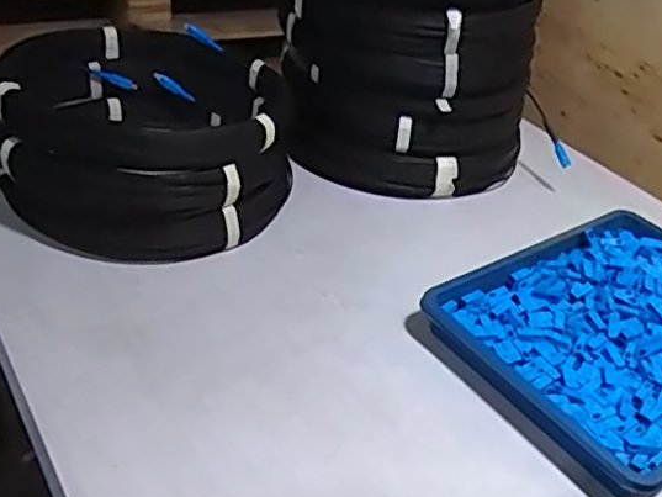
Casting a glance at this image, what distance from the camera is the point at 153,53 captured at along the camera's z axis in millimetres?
798

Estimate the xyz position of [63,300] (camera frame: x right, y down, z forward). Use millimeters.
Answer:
(-227, 44, 626)

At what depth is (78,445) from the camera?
0.504 m

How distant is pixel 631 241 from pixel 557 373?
0.727 ft

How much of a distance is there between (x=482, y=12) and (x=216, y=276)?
1.186ft

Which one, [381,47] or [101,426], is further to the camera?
[381,47]

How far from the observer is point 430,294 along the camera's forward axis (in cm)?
63.5

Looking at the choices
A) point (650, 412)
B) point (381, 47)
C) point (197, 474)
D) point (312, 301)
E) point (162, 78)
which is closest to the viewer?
point (197, 474)

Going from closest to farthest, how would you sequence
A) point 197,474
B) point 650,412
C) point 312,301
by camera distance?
point 197,474 < point 650,412 < point 312,301

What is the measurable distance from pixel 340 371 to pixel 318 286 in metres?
0.100

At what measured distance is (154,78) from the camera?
822mm

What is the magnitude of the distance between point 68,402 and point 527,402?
350mm

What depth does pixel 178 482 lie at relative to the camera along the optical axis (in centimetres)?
48.4

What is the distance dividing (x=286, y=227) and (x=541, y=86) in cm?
59.6

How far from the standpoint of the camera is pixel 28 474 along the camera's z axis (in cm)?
133.2

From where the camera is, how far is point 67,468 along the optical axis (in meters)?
0.491

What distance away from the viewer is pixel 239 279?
67.0 cm

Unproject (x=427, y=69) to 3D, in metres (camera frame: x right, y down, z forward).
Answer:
(0.098, -0.183, 0.745)

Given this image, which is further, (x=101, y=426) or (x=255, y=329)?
(x=255, y=329)

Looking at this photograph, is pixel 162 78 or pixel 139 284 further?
pixel 162 78

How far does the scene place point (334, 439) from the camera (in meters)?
0.545

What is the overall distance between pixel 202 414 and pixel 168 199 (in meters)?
0.209

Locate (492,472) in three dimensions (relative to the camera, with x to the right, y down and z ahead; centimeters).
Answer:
(12.0, 16.6, 53.7)
